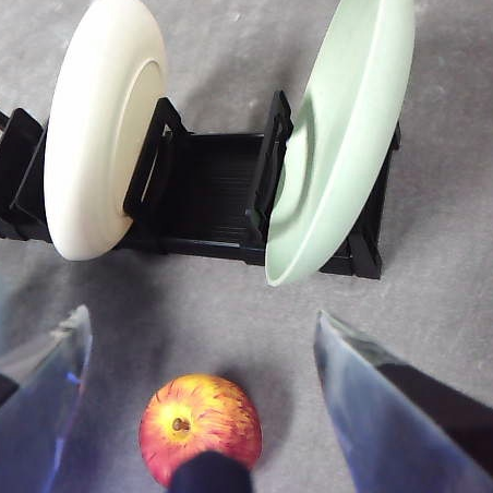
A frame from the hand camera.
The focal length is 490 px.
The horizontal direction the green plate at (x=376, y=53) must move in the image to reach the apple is left.
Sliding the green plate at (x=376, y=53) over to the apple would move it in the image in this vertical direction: down.
